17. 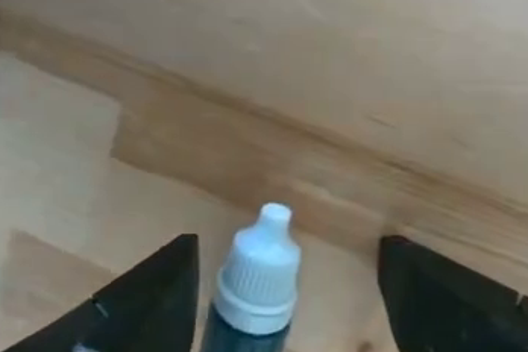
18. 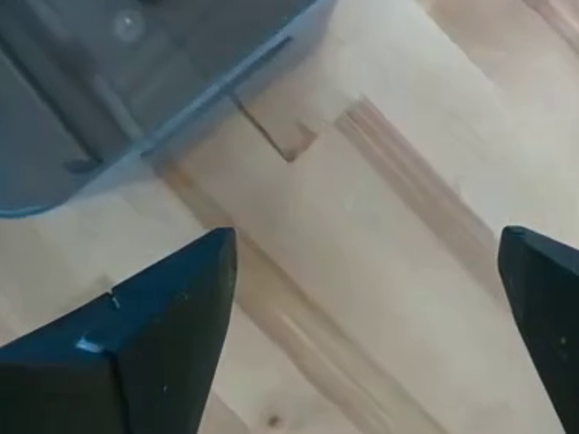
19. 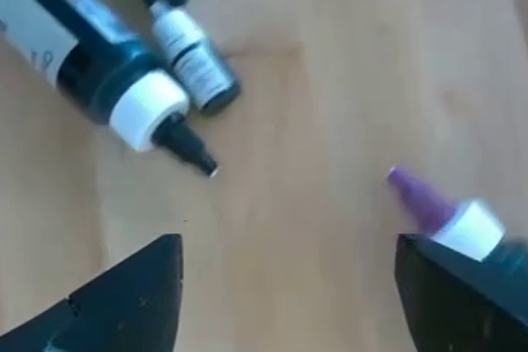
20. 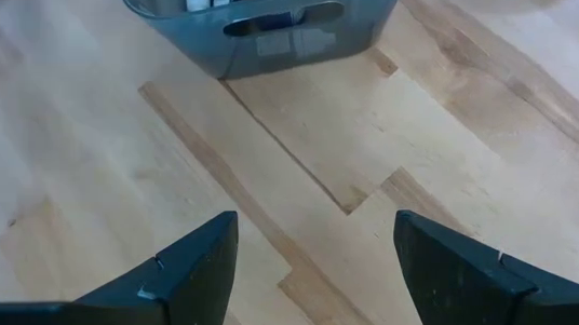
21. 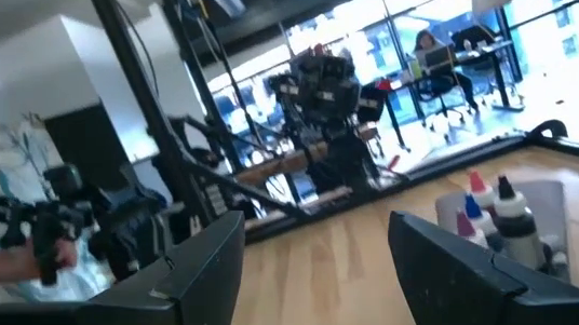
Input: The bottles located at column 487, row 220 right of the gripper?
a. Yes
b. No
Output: a. Yes
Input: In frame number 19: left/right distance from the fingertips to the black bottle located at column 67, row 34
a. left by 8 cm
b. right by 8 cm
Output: a. left by 8 cm
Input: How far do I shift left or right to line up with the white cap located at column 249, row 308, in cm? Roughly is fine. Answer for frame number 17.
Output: Left by 1 cm.
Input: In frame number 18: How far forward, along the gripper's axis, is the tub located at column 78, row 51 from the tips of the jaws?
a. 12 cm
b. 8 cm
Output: a. 12 cm
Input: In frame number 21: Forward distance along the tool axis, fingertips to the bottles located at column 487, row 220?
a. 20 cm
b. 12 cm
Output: a. 20 cm
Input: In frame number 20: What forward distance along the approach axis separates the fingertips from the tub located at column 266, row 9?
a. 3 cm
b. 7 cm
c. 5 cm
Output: b. 7 cm
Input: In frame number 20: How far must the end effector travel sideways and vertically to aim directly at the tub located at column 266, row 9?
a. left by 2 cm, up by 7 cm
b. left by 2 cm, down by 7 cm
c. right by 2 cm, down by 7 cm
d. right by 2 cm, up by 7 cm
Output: a. left by 2 cm, up by 7 cm
